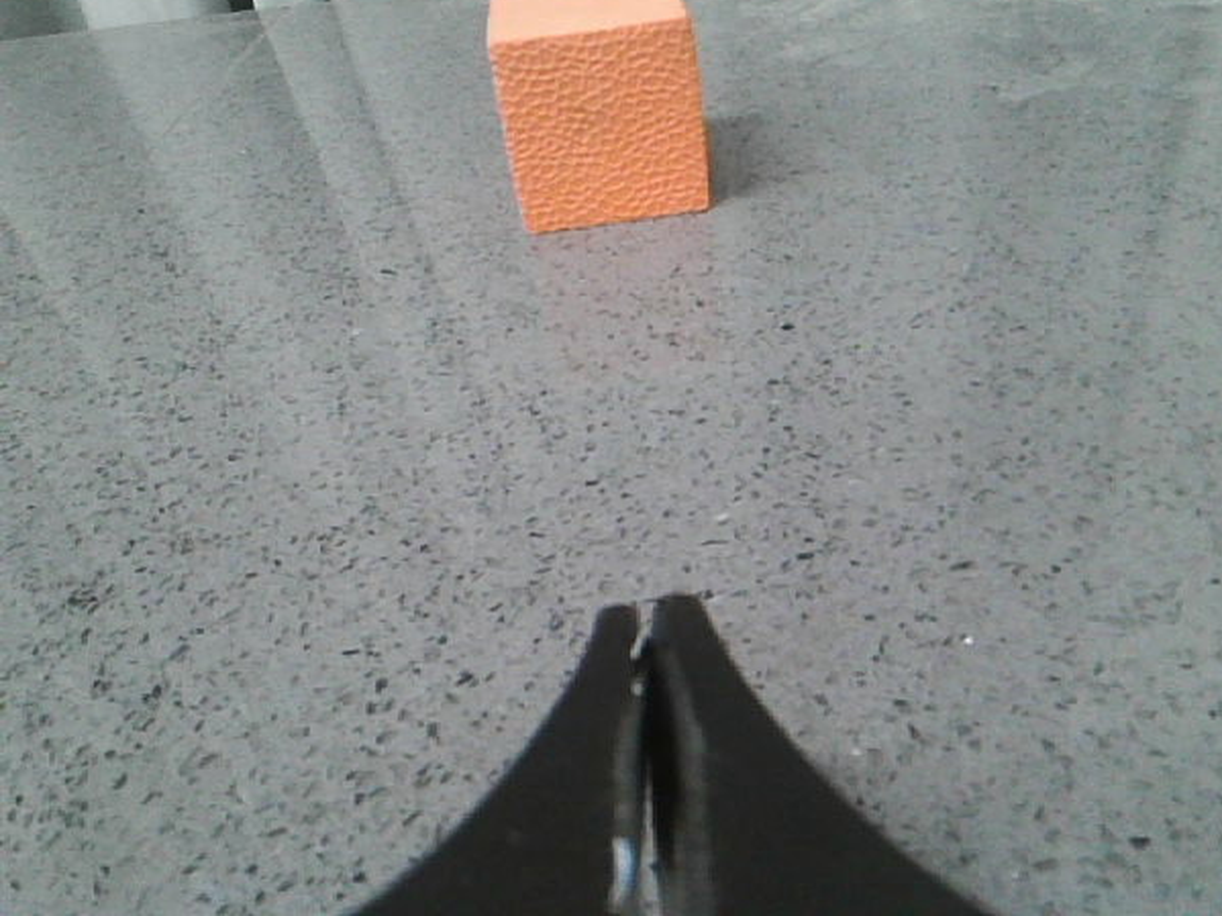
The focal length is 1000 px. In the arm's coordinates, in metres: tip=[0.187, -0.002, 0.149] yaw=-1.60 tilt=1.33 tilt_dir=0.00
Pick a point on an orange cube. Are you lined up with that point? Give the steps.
Orange cube: pixel (596, 92)
Where the gripper would land if it went straight down: (710, 895)
Offset right in the picture ≈ -0.018 m
Offset up in the picture ≈ 0.215 m
Picture right, in the arm's axes = (cos(yaw), sin(yaw)) = (cos(-1.60), sin(-1.60)) = (-0.029, -1.000)
Picture up, in the arm's axes = (-sin(yaw), cos(yaw)) = (1.000, -0.029)
Move = offset right × picture right + offset up × picture up = -0.018 × (-0.029, -1.000) + 0.215 × (1.000, -0.029) = (0.216, 0.012) m
New position = tip + move = (0.187, -0.002) + (0.216, 0.012) = (0.403, 0.010) m
Distance to move = √(0.216² + 0.012²) = 0.216 m
Lined up (within 0.02 m)? 0.216 ≥ 0.02, so no
